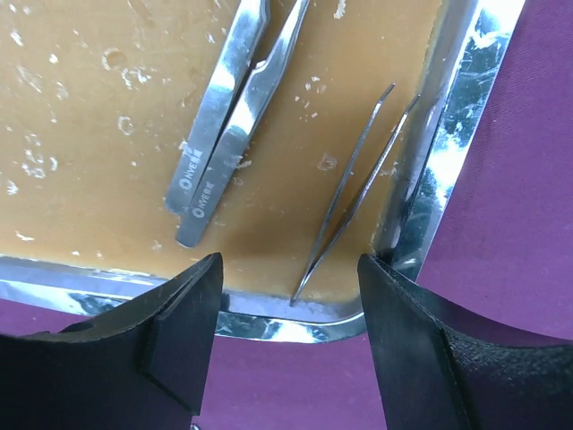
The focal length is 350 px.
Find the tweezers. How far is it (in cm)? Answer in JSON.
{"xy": [218, 142], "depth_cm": 12.6}
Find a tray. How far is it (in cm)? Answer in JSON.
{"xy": [474, 29], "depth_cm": 9.9}
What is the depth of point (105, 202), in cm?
14.6
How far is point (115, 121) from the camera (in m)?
0.127
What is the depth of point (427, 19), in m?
0.103
